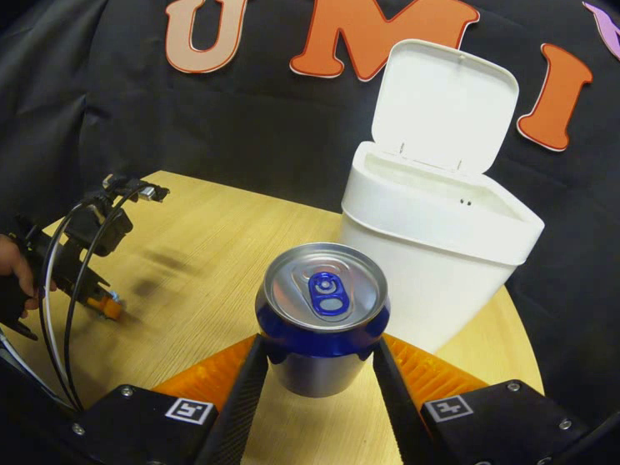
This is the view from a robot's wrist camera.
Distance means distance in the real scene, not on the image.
What is the Euclidean distance between the point at <253, 325> and the point at <536, 286>?
About 791 millimeters, straight-line.
When you look at this photo, can you tell me which of the two, the point at <397, 317> or the point at <269, 315>, is positioned farther away from the camera that took it?
The point at <397, 317> is further away.
which one closer to camera, the point at <320, 177> or the point at <227, 411>?
It's the point at <227, 411>.
Which one is closer up, the point at <536, 286> or the point at <169, 322>?
Going with the point at <169, 322>.
The point at <253, 325> is how far from the camera?
Roughly 355 millimeters.
Compute the norm of the vector from the point at <227, 411> to the point at <269, 315>.
About 49 millimeters.
